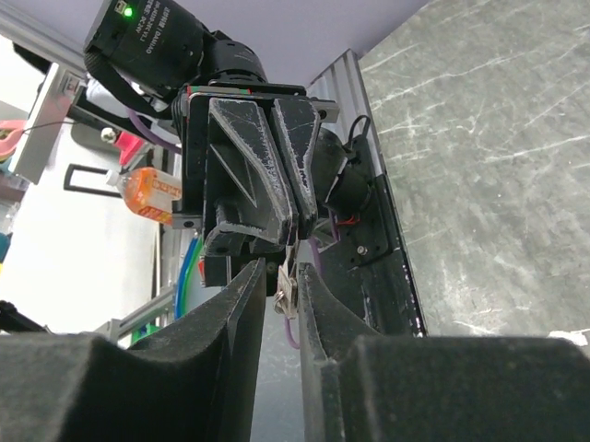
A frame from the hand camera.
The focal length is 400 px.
Prompt: Along the viewing direction, how far away is the spot at (29, 290)?
A: 11.283 m
B: 2.427 m
C: 5.233 m
Response: B

Prompt: What is the distance between the camera and the spot at (118, 73)?
A: 0.463 m
B: 0.247 m
C: 0.070 m
D: 0.131 m
Response: B

Prompt: Camera-to-spot at (284, 297) range?
A: 0.309 m
B: 0.648 m
C: 0.070 m
D: 0.147 m
Response: D

